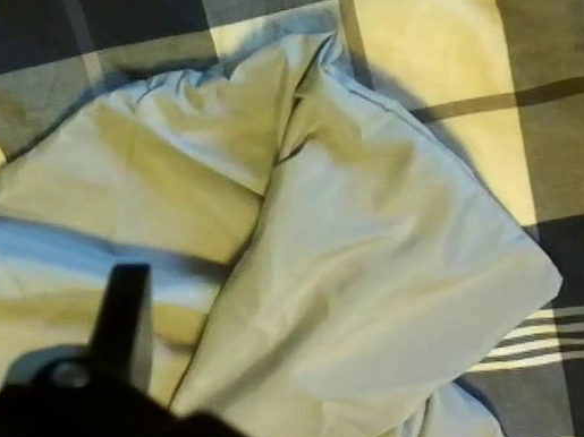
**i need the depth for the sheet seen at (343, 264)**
around 49.9 cm

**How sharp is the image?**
It is somewhat soft and grainy, with fine details a little blurred.

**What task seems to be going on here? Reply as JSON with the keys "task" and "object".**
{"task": "handling or folding fabric", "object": "pale, crumpled cloth"}

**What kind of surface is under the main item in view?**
Plaid fabric, likely bedding

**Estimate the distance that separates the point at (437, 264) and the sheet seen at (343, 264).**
around 5.6 cm

